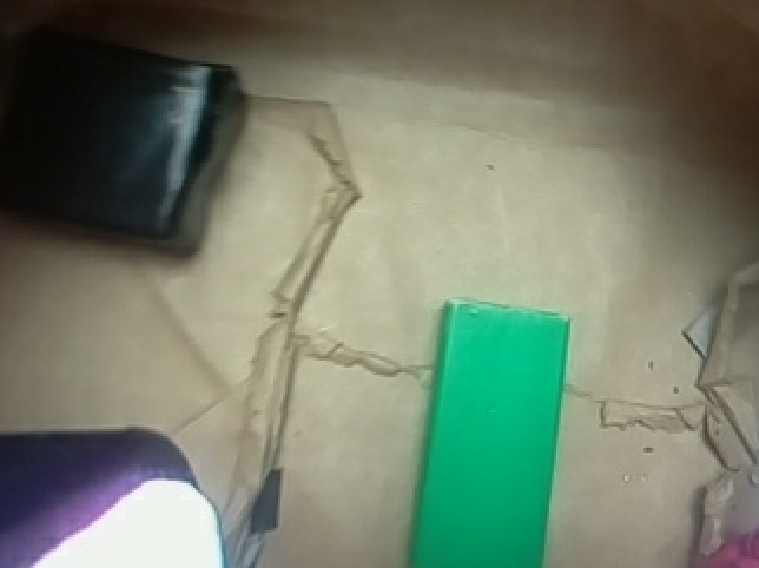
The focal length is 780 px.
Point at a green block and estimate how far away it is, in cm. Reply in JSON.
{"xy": [493, 444], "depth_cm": 17.4}
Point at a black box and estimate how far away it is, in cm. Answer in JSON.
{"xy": [111, 142], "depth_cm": 17.7}
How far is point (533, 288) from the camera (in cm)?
19.3
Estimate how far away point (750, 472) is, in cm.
18.4
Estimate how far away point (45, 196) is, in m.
0.175
